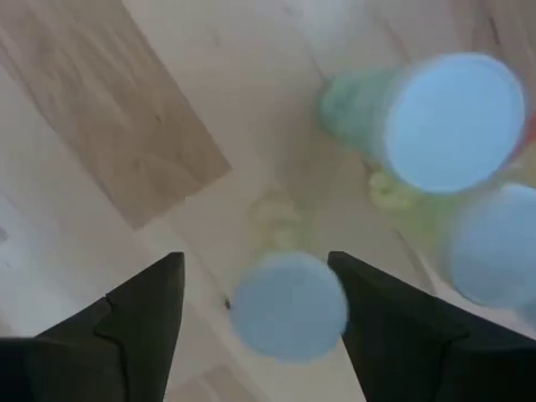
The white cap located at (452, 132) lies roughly 6 centimeters from the fingertips.
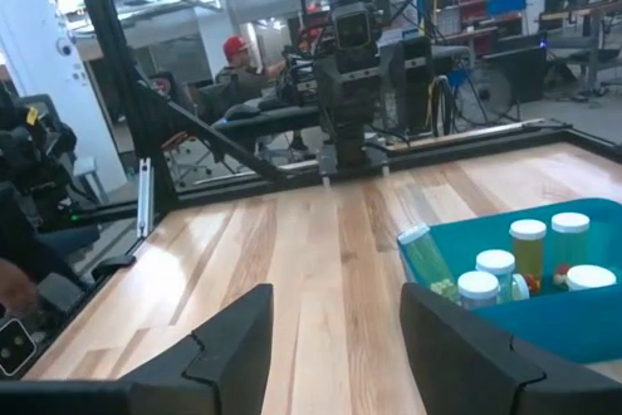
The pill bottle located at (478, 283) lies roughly 20 centimeters from the fingertips.
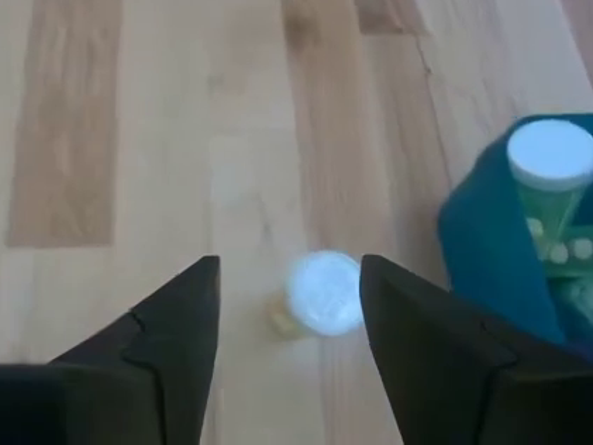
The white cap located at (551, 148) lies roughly 11 centimeters from the fingertips.
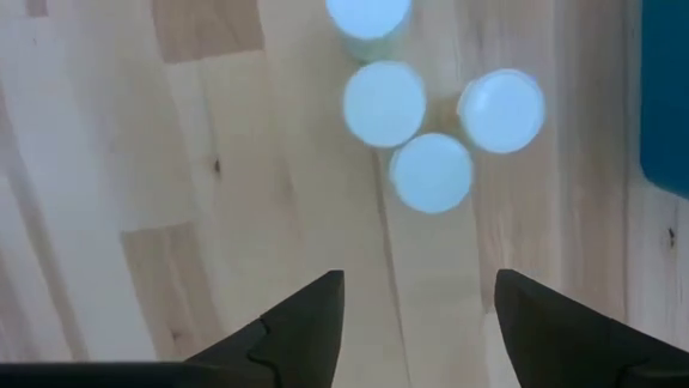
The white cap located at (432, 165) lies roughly 4 centimeters from the fingertips.
